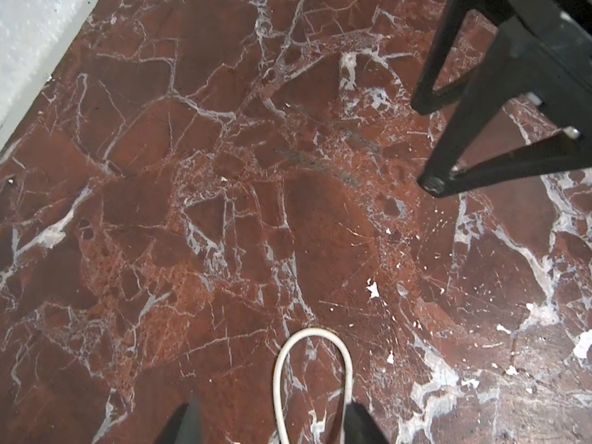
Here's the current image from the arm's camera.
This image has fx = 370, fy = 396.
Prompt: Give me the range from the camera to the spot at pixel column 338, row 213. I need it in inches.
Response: 13.4 inches.

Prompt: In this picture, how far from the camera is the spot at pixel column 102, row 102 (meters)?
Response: 0.391 meters.

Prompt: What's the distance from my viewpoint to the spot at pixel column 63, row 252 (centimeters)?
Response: 32.7 centimeters.

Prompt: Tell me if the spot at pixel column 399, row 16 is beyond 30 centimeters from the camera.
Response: Yes.

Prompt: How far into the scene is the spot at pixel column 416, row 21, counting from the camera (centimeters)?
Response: 43.1 centimeters.

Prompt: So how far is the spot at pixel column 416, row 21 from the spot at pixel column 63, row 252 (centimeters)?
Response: 43.5 centimeters.

